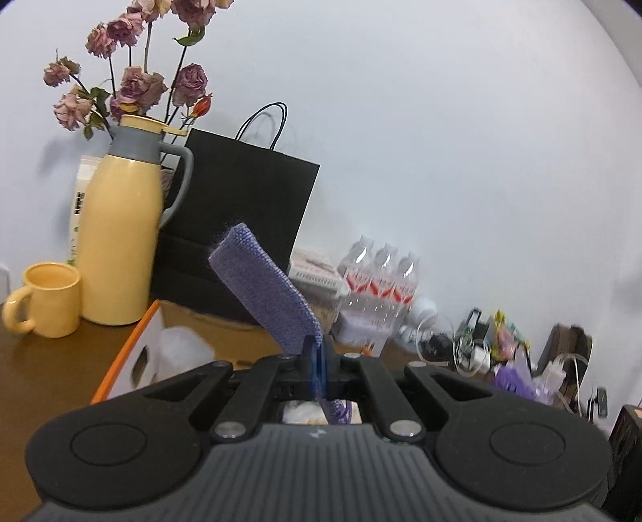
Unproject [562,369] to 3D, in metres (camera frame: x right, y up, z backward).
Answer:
(0.700, -0.292, -0.614)

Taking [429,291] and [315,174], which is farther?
[429,291]

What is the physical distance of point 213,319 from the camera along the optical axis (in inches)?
15.71

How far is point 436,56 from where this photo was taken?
581 millimetres

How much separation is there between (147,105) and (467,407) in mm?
521

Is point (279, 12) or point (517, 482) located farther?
point (279, 12)

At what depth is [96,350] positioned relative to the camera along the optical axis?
12.29 inches

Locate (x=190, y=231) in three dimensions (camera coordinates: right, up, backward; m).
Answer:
(-0.233, 0.067, -0.507)

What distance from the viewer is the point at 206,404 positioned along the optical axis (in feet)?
0.230

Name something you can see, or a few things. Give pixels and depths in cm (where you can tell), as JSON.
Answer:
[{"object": "yellow mug", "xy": [50, 299]}, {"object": "purple knitted cloth", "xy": [265, 289], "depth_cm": 12.3}]

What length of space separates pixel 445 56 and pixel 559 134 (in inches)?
20.21

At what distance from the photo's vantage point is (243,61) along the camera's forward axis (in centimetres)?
52.5

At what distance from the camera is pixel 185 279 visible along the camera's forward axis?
0.521 meters

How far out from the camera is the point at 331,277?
1.722 feet

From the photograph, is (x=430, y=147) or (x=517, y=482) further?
(x=430, y=147)

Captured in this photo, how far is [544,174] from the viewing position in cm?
72.1

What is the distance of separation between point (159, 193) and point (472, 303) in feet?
2.682

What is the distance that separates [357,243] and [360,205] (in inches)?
3.38
